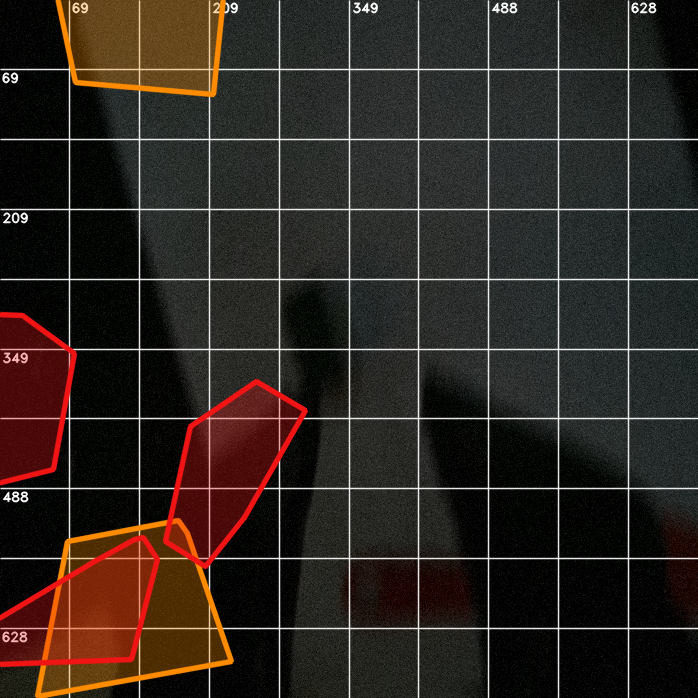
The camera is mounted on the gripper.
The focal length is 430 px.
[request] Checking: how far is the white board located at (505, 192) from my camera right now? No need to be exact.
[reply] 19 cm
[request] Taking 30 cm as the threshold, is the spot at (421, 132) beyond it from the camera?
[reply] No
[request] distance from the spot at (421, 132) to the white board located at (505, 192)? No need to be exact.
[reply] 4 cm
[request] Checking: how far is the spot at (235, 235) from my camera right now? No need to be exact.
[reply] 21 cm
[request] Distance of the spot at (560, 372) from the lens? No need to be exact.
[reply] 20 cm
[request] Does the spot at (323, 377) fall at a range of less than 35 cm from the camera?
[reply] Yes
